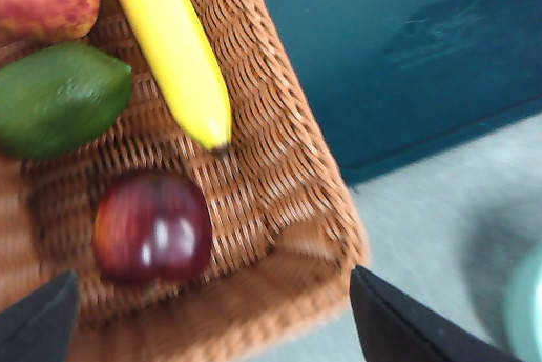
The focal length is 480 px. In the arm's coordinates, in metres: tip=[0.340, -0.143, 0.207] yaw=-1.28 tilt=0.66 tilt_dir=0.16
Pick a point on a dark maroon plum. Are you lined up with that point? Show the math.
Dark maroon plum: pixel (152, 226)
Going straight down, the gripper lands at: (192, 299)
Gap right in the image ≈ -0.021 m
Gap up in the image ≈ 0.034 m
Image right, in the arm's axes = (cos(yaw), sin(yaw)) = (cos(-1.28), sin(-1.28)) = (0.287, -0.958)
Image up, in the arm's axes = (-sin(yaw), cos(yaw)) = (0.958, 0.287)
Move = gap right × image right + gap up × image up = -0.021 × (0.287, -0.958) + 0.034 × (0.958, 0.287) = (0.027, 0.030) m
Target = tip + move = (0.340, -0.143) + (0.027, 0.030) = (0.367, -0.113) m
Length of the move = √(0.027² + 0.030²) = 0.040 m
Lined up (within 0.02 m)? 0.040 ≥ 0.02, so no
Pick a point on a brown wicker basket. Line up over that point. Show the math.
Brown wicker basket: pixel (291, 178)
Going straight down, the gripper lands at: (192, 299)
Gap right in the image ≈ 0.055 m
Gap up in the image ≈ 0.066 m
Image right, in the arm's axes = (cos(yaw), sin(yaw)) = (cos(-1.28), sin(-1.28)) = (0.287, -0.958)
Image up, in the arm's axes = (-sin(yaw), cos(yaw)) = (0.958, 0.287)
Move = gap right × image right + gap up × image up = 0.055 × (0.287, -0.958) + 0.066 × (0.958, 0.287) = (0.079, -0.034) m
Target = tip + move = (0.340, -0.143) + (0.079, -0.034) = (0.419, -0.177) m
Length of the move = √(0.079² + (-0.034)²) = 0.086 m
Lined up before the move (within 0.02 m)? 0.086 ≥ 0.02, so no
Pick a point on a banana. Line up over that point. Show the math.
Banana: pixel (166, 19)
Going straight down, the gripper lands at: (192, 299)
Gap right in the image ≈ -0.017 m
Gap up in the image ≈ 0.152 m
Image right, in the arm's axes = (cos(yaw), sin(yaw)) = (cos(-1.28), sin(-1.28)) = (0.287, -0.958)
Image up, in the arm's axes = (-sin(yaw), cos(yaw)) = (0.958, 0.287)
Move = gap right × image right + gap up × image up = -0.017 × (0.287, -0.958) + 0.152 × (0.958, 0.287) = (0.141, 0.060) m
Target = tip + move = (0.340, -0.143) + (0.141, 0.060) = (0.481, -0.083) m
Length of the move = √(0.141² + 0.060²) = 0.153 m
Lined up before the move (within 0.02 m)? 0.153 ≥ 0.02, so no
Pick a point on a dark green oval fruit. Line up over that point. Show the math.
Dark green oval fruit: pixel (54, 99)
Going straight down, the gripper lands at: (192, 299)
Gap right in the image ≈ -0.073 m
Gap up in the image ≈ 0.098 m
Image right, in the arm's axes = (cos(yaw), sin(yaw)) = (cos(-1.28), sin(-1.28)) = (0.287, -0.958)
Image up, in the arm's axes = (-sin(yaw), cos(yaw)) = (0.958, 0.287)
Move = gap right × image right + gap up × image up = -0.073 × (0.287, -0.958) + 0.098 × (0.958, 0.287) = (0.073, 0.098) m
Target = tip + move = (0.340, -0.143) + (0.073, 0.098) = (0.413, -0.045) m
Length of the move = √(0.073² + 0.098²) = 0.122 m
Lined up before the move (within 0.02 m)? 0.122 ≥ 0.02, so no
